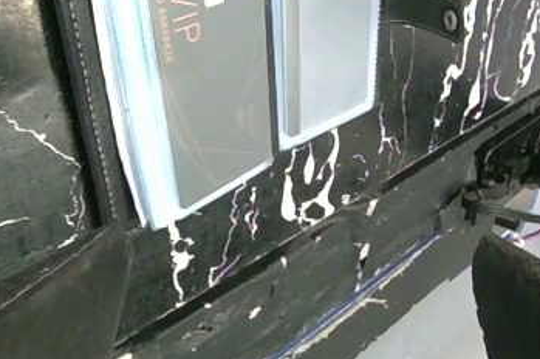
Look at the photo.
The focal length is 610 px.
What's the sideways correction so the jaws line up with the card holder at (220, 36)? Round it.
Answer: left 3 centimeters
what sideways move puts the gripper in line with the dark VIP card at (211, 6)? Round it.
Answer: left 3 centimeters
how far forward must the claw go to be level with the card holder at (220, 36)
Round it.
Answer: ~9 centimeters
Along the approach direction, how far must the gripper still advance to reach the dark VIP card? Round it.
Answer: ~9 centimeters
